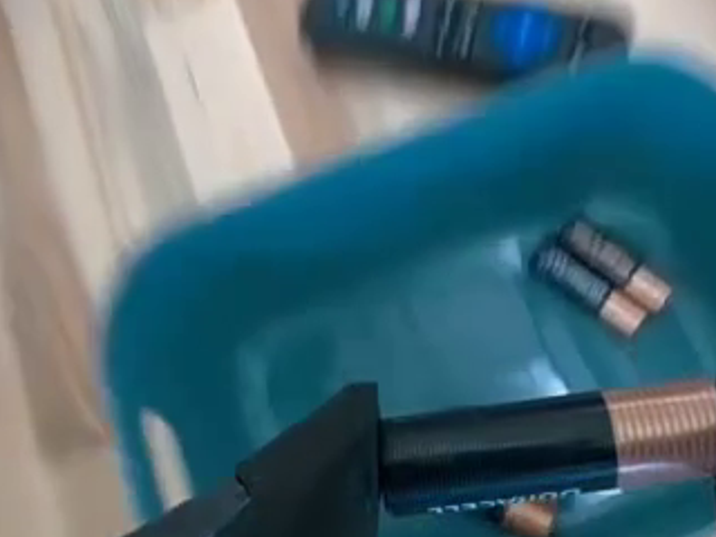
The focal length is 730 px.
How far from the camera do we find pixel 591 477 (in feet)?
0.295

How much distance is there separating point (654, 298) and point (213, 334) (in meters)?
0.159

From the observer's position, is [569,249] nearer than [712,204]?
No

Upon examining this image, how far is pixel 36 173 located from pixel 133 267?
14.3 centimetres

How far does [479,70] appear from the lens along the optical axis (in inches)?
11.54

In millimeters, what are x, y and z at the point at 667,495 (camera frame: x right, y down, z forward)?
(107, 79, 236)

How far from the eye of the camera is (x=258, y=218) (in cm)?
23.2

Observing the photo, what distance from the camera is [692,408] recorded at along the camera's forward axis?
3.52 inches

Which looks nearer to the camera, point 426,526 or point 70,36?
point 426,526

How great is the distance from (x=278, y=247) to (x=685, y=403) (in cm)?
17.5

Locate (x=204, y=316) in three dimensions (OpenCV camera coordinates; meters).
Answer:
(-0.052, 0.017, 0.257)

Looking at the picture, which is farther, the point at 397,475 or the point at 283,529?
the point at 397,475

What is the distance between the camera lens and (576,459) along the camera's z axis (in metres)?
0.089

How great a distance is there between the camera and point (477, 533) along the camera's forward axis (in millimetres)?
248

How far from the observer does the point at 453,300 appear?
0.914 ft

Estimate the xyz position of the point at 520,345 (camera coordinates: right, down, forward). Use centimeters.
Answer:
(6.2, 2.9, 26.7)

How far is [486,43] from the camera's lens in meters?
0.294

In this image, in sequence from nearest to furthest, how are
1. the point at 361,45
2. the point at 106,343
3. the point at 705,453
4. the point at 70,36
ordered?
the point at 705,453
the point at 106,343
the point at 361,45
the point at 70,36

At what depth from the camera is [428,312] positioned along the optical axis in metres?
0.279

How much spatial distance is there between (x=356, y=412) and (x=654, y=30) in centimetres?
27.5

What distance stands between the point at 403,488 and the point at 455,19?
0.247 meters

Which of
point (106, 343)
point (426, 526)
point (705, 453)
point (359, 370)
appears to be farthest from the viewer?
point (359, 370)

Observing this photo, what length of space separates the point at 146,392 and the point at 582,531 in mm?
150
